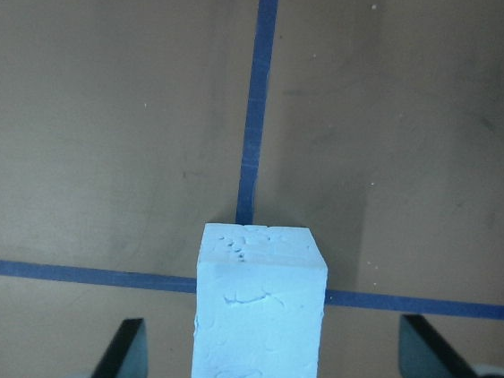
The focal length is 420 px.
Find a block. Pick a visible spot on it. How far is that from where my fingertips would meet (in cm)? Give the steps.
Where the fingertips would meet: pixel (269, 325), depth ≈ 16.0 cm
Block: pixel (261, 274), depth ≈ 18.8 cm
Ahead = object depth - fingertip depth = 18.8 - 16.0 = 2.8 cm
Right of the fingertips ≈ -0.2 cm
Down from the fingertips ≈ -1.3 cm
Total distance = √(ahead² + right² + down²) = √(2.8² + (-0.2)² + (-1.3)²) = 3.1 cm
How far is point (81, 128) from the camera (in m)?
0.23
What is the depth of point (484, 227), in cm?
24.3
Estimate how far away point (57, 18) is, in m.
0.22
